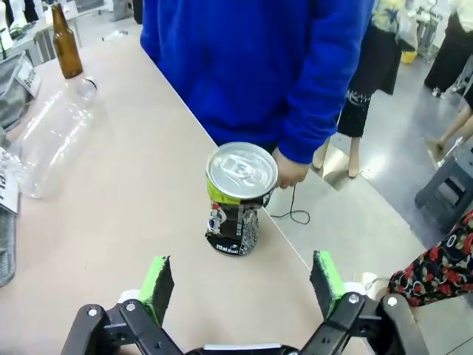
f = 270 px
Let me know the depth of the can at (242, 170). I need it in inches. approximately 7.5 in
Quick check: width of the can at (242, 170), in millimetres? approximately 42 mm
